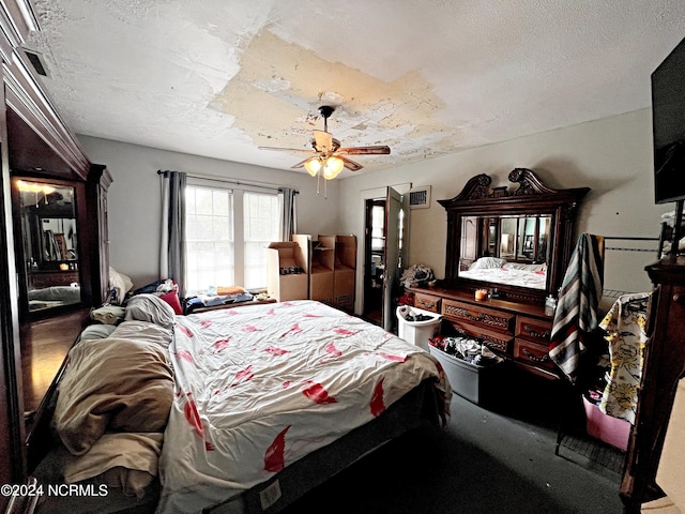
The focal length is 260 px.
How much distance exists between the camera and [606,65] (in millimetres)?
1606

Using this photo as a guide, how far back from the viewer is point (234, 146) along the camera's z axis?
3.25 meters

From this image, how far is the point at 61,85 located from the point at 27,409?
227 cm

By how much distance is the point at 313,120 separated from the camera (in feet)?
8.14

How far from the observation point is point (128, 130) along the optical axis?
9.18 feet

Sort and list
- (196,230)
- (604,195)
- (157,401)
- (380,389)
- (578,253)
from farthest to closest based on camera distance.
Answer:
(196,230)
(604,195)
(578,253)
(380,389)
(157,401)

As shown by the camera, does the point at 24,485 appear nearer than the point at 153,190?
Yes

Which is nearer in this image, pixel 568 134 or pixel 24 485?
pixel 24 485

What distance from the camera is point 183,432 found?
1.09m

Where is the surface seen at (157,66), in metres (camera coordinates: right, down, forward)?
(-1.20, -1.24, 1.72)

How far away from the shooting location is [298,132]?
9.06 ft

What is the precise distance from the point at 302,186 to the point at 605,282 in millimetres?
4083

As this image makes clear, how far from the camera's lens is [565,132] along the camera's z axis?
2.51 metres

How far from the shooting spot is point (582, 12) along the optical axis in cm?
124

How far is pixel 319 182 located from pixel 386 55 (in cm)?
332

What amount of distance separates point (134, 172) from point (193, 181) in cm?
64

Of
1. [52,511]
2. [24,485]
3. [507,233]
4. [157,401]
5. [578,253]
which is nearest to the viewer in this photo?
[24,485]

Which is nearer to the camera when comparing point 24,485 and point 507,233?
point 24,485

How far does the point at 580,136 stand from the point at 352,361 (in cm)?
286

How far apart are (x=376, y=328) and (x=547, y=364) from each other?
4.88ft

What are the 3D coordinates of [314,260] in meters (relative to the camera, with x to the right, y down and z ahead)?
(-0.50, 0.07, 4.70)

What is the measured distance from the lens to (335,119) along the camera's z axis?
247 cm

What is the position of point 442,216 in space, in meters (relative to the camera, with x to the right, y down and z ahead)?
(1.35, -0.54, 3.56)
